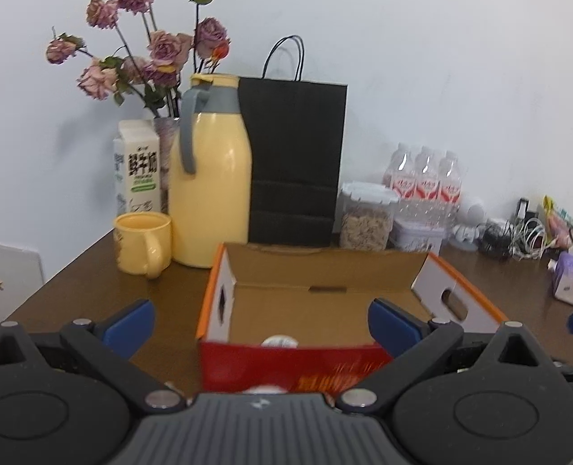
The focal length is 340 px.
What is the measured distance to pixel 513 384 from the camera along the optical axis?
0.06 meters

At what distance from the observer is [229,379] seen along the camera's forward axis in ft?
0.90

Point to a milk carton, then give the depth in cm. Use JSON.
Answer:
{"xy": [136, 170], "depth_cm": 56.4}

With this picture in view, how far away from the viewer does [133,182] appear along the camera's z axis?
0.57 m

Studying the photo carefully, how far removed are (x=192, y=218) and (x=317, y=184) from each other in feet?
0.83

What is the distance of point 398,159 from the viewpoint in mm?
727

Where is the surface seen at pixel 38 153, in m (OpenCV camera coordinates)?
(-0.671, -0.211, 0.713)

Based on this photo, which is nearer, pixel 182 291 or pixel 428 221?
pixel 182 291

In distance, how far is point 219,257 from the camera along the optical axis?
0.42 metres

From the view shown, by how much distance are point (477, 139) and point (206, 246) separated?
2.272ft

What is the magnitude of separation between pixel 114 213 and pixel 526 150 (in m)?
1.11

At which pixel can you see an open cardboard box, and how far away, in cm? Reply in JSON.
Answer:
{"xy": [323, 278], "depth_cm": 50.1}

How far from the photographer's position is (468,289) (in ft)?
1.28

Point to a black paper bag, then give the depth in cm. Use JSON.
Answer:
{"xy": [294, 161], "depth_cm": 63.3}

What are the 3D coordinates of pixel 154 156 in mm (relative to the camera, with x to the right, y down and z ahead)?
(-245, -141, 581)

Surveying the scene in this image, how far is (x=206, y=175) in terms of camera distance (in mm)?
492

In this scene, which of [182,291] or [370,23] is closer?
[182,291]

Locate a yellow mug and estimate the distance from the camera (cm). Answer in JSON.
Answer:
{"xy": [143, 242], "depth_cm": 46.5}

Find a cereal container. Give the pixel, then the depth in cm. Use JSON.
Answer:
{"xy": [366, 217], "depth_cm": 64.8}

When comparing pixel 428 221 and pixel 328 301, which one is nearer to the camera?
pixel 328 301

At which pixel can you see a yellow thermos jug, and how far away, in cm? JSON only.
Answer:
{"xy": [210, 184], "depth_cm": 49.9}

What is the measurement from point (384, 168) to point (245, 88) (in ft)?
1.20

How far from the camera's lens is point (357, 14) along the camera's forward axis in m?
0.63
